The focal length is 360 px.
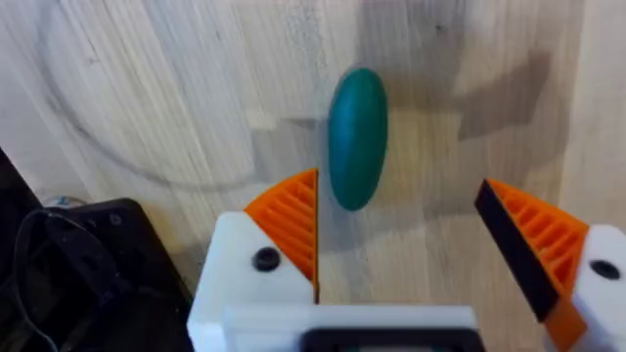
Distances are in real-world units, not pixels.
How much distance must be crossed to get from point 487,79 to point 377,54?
67 millimetres

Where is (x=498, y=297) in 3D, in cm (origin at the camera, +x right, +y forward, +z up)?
(15.4, 29.2, -9.7)

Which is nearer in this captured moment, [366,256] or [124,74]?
[124,74]

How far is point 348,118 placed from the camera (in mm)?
194

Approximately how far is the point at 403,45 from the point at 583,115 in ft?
0.398

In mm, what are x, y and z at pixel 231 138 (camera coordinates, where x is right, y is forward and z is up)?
(-51, 230, 27)

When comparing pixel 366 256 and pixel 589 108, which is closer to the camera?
pixel 589 108

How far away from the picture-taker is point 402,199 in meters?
0.249

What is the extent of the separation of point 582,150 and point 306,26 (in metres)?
0.191

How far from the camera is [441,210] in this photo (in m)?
0.253

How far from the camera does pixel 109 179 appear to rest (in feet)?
0.807

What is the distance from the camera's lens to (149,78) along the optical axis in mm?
212

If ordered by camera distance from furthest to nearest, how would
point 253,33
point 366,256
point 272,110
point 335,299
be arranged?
point 335,299, point 366,256, point 272,110, point 253,33

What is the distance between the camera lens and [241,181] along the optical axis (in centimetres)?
24.5

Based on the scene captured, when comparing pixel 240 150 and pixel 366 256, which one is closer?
pixel 240 150

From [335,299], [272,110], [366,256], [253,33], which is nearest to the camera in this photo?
[253,33]

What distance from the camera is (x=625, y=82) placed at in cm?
20.7

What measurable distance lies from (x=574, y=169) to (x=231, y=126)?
0.226 m

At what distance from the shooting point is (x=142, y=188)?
249 mm

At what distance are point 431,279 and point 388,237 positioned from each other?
0.186ft

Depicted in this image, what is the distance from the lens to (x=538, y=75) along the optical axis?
207 millimetres

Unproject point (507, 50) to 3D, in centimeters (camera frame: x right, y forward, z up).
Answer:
(11.1, 20.1, 7.3)

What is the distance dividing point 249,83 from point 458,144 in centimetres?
13.6
